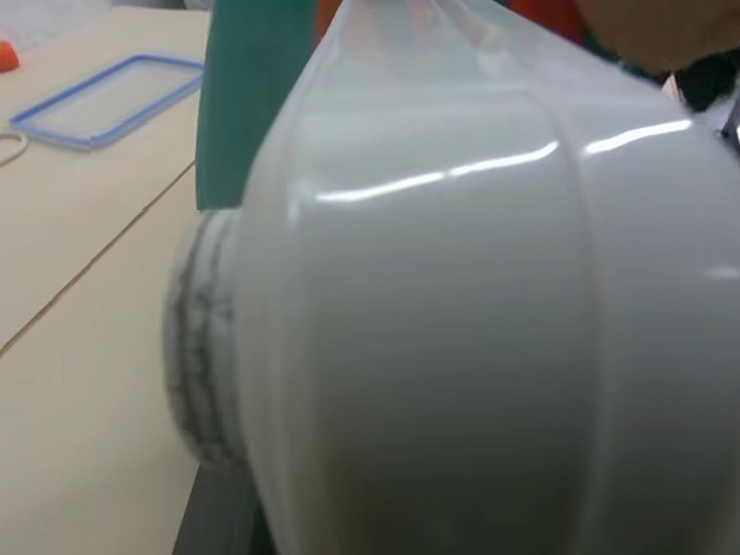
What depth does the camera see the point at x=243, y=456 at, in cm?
approximately 6.9 cm
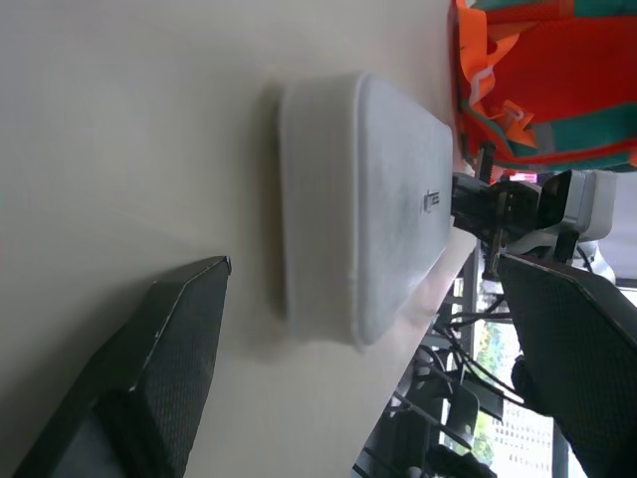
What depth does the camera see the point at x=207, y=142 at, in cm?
approximately 9.4 cm
